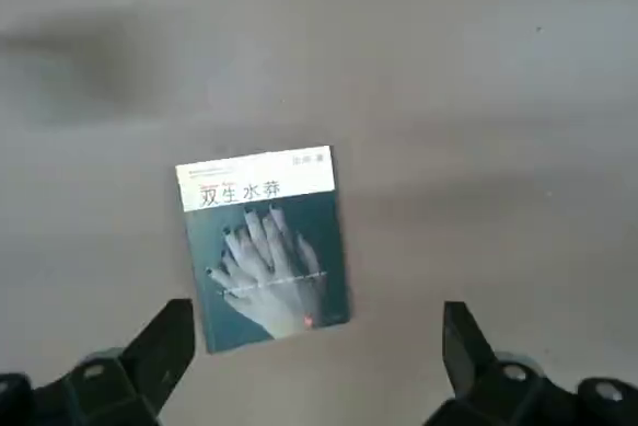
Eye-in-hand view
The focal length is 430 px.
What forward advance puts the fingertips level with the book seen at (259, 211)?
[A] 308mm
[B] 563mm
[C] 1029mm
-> [A] 308mm
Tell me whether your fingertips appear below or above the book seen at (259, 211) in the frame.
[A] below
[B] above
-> [A] below
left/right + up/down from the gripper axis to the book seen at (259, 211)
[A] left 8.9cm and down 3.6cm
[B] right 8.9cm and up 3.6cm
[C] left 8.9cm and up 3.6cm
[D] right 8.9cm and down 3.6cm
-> [A] left 8.9cm and down 3.6cm
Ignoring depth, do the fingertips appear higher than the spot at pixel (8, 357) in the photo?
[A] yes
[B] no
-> [A] yes
